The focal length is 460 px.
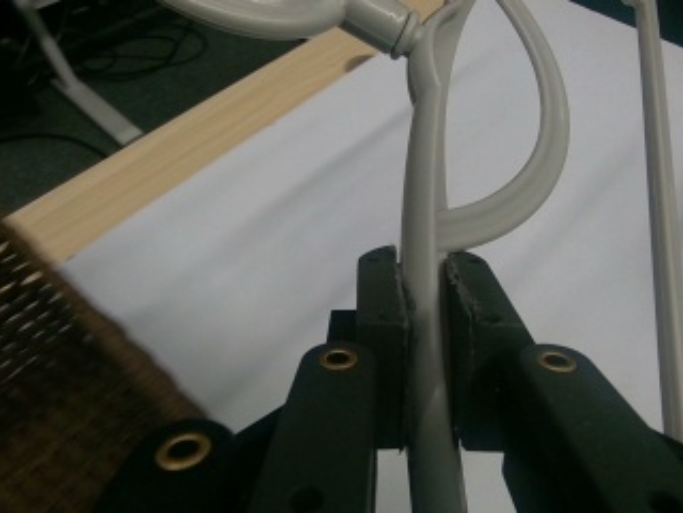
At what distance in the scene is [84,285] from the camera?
355 millimetres

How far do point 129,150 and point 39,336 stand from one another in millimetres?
235

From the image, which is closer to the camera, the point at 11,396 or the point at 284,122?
the point at 11,396

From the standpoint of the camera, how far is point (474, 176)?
0.397 meters

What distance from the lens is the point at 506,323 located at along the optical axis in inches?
3.02

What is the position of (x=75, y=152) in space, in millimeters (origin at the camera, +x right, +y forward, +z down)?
(-836, 1528, -328)

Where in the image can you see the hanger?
(427, 214)

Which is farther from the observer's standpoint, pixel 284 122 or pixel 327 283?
pixel 284 122

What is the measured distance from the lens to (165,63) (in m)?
1.750

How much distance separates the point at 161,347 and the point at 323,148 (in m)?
0.215

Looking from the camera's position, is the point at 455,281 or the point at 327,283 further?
the point at 327,283

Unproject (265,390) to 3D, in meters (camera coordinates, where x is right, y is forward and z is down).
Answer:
(-0.048, 0.304, 0.086)

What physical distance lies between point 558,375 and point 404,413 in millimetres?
30

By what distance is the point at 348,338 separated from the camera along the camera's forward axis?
0.086 m

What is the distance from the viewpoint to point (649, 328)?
31.4 cm

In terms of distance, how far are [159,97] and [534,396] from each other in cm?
180.2

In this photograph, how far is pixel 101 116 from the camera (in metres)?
1.577

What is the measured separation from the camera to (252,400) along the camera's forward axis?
301 mm
